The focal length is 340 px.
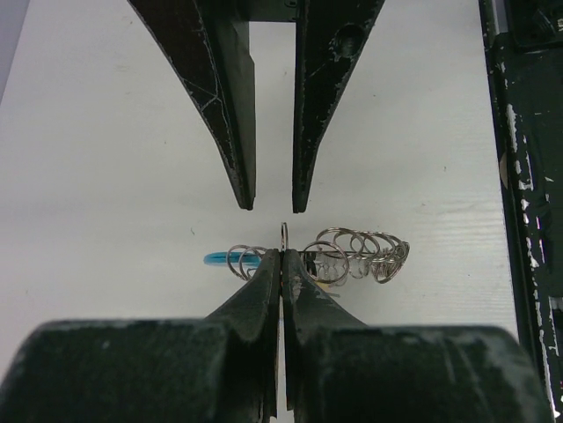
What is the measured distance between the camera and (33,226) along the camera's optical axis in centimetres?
46.5

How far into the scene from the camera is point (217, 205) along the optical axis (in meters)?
0.381

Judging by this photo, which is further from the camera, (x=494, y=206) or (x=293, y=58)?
(x=293, y=58)

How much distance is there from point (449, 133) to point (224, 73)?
283mm

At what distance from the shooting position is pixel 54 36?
56.3 centimetres

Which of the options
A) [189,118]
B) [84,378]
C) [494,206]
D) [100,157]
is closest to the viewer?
[84,378]

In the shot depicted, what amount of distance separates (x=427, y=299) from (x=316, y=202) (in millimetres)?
135

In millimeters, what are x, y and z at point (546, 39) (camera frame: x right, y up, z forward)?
(235, 155, 308)

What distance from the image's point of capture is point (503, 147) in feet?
0.998

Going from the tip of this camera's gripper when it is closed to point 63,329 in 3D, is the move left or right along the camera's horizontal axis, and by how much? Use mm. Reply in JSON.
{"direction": "left", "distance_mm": 20}

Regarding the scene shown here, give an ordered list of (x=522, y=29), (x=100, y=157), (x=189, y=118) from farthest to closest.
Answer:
(x=100, y=157)
(x=189, y=118)
(x=522, y=29)

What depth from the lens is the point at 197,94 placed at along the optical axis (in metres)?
0.105

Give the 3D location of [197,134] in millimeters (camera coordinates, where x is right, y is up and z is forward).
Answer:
(-108, 93, 416)

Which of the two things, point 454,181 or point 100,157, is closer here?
point 454,181

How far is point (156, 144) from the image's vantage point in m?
0.433

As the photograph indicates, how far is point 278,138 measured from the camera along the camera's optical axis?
14.93 inches

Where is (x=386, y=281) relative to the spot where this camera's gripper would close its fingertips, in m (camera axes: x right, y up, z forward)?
(0.086, -0.040, 0.140)

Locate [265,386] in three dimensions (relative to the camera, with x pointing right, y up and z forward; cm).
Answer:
(-0.4, -3.1, 6.1)

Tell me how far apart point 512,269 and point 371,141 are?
0.550 feet

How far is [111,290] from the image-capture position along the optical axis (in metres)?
0.397

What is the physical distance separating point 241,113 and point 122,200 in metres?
0.358

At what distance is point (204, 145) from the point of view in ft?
1.340

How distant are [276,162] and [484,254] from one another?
0.708 feet

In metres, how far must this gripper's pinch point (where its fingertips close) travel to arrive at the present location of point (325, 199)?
0.201

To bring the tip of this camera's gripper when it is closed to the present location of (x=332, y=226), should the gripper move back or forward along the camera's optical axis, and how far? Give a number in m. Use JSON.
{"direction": "forward", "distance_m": 0.185}

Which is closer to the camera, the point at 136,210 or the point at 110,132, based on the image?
the point at 136,210

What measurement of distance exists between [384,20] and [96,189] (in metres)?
0.407
